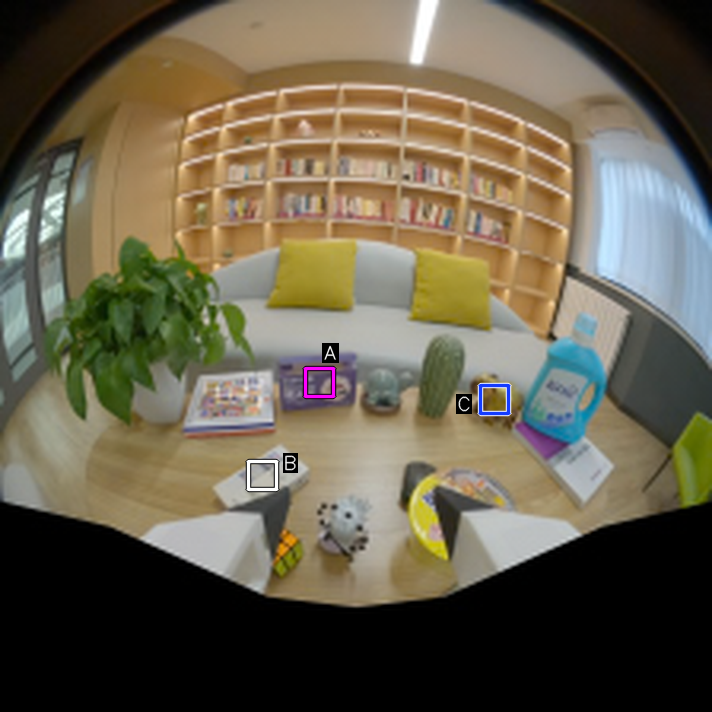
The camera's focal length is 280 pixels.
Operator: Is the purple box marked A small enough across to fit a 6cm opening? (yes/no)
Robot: No
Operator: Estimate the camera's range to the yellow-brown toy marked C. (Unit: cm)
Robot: 52.4cm
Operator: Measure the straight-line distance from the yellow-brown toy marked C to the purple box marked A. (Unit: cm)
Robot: 36.3cm
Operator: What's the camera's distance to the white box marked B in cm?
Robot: 38.1cm
